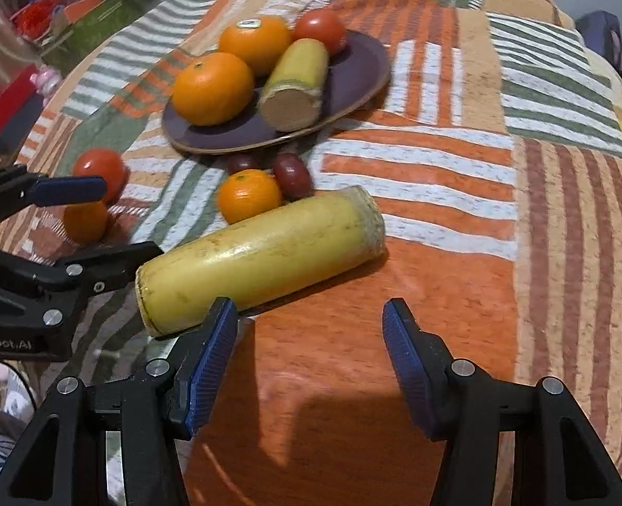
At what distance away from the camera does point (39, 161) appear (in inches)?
11.52

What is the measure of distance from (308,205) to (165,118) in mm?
176

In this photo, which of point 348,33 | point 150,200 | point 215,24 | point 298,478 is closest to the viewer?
point 298,478

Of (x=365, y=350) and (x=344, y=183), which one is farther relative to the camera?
(x=344, y=183)

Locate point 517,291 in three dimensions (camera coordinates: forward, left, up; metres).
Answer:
(0.129, -0.098, -0.020)

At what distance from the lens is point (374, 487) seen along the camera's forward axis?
0.090 meters

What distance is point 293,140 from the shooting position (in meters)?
0.194

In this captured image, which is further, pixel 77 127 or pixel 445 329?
pixel 77 127

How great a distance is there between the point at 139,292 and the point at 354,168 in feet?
0.418

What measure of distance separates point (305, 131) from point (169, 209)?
0.097 m

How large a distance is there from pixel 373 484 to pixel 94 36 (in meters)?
1.667

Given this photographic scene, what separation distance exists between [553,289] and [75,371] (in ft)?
0.808

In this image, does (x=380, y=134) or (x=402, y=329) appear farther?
(x=380, y=134)

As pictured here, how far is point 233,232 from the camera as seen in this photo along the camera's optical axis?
128 mm

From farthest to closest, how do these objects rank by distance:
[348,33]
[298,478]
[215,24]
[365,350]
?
[215,24] → [348,33] → [365,350] → [298,478]

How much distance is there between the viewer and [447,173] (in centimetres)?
16.2

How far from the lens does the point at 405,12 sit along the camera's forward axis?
0.870 feet

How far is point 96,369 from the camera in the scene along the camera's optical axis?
0.407 ft

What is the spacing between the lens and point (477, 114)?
0.628 ft

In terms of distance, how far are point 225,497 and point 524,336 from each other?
0.457 ft

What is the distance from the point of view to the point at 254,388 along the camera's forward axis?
0.115 meters

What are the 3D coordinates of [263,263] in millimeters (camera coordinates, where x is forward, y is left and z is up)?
(123, 18, -4)

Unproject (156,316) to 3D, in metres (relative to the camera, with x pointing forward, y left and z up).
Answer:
(0.118, 0.062, -0.027)
